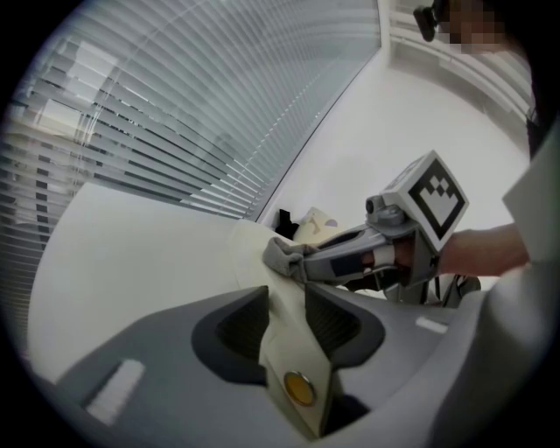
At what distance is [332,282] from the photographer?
126 mm

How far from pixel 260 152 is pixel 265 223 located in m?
0.282

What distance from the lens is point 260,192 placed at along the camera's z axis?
19.54 inches

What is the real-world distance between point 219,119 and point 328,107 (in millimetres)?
508

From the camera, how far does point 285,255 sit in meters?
0.130

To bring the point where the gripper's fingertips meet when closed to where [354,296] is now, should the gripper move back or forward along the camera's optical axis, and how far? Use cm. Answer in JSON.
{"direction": "back", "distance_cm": 4.3}

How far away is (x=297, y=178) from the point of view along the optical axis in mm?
558

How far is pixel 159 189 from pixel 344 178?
753 millimetres

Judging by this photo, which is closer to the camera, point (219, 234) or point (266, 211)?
point (219, 234)

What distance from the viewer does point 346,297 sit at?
2.64 inches

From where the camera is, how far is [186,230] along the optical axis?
0.601 ft

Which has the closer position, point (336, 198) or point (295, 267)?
point (295, 267)

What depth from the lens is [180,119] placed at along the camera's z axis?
188 millimetres

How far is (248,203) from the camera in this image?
482 mm

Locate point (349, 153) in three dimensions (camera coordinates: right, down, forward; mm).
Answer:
(383, -391, 636)

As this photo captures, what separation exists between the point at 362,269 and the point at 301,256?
0.060 meters

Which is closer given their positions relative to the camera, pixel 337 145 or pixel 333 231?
pixel 333 231

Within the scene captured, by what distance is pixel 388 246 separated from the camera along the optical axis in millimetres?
96

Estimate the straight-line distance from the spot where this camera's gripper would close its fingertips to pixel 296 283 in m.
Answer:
0.026

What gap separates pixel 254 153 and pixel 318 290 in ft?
1.362

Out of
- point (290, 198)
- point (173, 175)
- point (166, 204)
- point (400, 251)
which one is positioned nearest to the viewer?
point (400, 251)

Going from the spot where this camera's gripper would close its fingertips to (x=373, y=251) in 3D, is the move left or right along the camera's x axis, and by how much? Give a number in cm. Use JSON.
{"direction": "right", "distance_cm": 7.3}

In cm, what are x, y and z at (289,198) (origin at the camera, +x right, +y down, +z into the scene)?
(3.8, -11.7, 59.5)

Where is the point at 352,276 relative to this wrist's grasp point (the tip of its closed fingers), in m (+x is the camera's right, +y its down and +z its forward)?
(0.059, -0.003, 0.000)

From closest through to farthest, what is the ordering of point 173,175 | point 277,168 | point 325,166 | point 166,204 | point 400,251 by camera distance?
point 400,251 < point 166,204 < point 173,175 < point 277,168 < point 325,166

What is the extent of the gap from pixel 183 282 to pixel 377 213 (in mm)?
209

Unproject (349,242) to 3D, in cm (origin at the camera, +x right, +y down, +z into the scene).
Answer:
(6.8, 1.9, 12.1)
